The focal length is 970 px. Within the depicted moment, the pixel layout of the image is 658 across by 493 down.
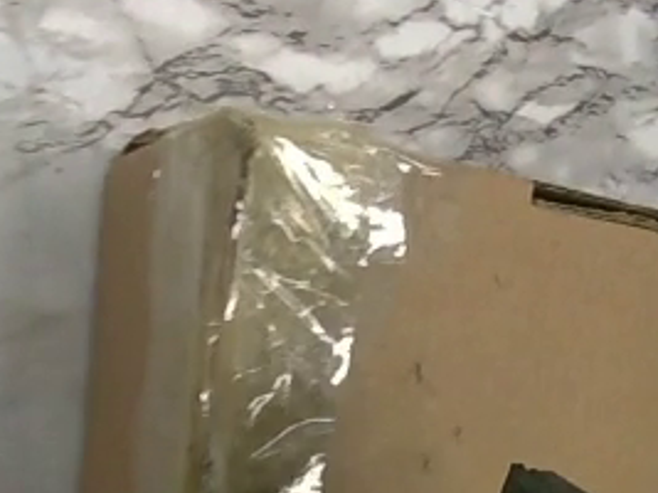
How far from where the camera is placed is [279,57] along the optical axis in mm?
231

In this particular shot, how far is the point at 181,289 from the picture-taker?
0.533 feet

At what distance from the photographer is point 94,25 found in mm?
206

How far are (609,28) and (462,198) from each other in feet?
0.46

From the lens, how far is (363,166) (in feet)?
0.55

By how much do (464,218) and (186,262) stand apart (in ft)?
0.17

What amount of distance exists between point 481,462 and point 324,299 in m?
0.05

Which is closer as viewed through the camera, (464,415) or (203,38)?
(464,415)

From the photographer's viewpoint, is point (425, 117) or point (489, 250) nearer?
point (489, 250)

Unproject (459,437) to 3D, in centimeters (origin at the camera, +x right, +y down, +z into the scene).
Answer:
(2.4, 3.5, 17.7)

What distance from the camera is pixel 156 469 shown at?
0.541 ft

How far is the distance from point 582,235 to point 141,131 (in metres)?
0.10

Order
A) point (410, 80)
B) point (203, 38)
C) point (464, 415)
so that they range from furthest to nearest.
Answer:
point (410, 80)
point (203, 38)
point (464, 415)

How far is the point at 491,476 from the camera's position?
0.594ft

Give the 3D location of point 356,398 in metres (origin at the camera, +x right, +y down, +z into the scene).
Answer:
(0.005, 0.026, 0.165)

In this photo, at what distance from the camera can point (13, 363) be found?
19.5cm

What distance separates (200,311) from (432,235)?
0.149 feet

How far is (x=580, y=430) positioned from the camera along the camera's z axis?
0.646ft

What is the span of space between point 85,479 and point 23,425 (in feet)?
0.06

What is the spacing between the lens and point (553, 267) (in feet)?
0.63

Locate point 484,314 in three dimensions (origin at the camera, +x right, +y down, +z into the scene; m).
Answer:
(0.029, 0.013, 0.181)

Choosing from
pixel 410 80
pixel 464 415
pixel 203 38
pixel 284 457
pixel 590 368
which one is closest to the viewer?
pixel 284 457

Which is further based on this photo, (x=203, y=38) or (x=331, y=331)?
(x=203, y=38)
